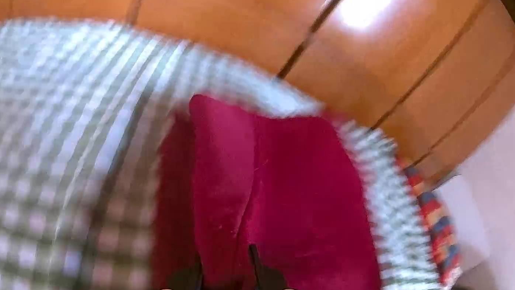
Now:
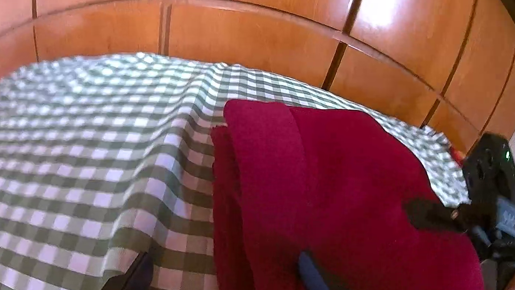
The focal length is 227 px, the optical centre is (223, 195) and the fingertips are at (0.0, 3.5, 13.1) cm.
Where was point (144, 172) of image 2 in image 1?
[90, 156]
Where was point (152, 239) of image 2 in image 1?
[95, 211]
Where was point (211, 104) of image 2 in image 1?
[162, 86]
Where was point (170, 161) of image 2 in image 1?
[115, 142]
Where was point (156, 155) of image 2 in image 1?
[103, 139]
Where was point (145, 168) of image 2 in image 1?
[92, 153]
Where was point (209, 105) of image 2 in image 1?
[160, 87]
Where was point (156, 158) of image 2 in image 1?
[103, 142]
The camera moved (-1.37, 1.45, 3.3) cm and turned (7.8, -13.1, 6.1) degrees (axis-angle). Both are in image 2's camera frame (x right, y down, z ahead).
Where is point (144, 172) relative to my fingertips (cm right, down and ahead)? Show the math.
Same point in image 1: (90, 156)
Lens distortion: too large to triangulate
Estimated depth ≈ 16.8 cm
Right of the camera ≈ -6.1 cm
Down from the camera ≈ -1.7 cm
Offset = (right, down, depth) - fingertips = (-6.1, -1.7, 16.8) - (0.0, 3.5, 13.1) = (-6.1, -5.2, 3.7) cm
Would the fingertips close on that exact spot? no
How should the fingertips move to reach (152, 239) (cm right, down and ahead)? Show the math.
Same point in image 1: (95, 211)
Lens distortion: too large to triangulate
Estimated depth ≈ 13.9 cm
Right of the camera ≈ -4.5 cm
Down from the camera ≈ 2.8 cm
Offset = (right, down, depth) - fingertips = (-4.5, 2.8, 13.9) - (0.0, 3.5, 13.1) = (-4.5, -0.7, 0.8) cm
Would the fingertips close on that exact spot? maybe
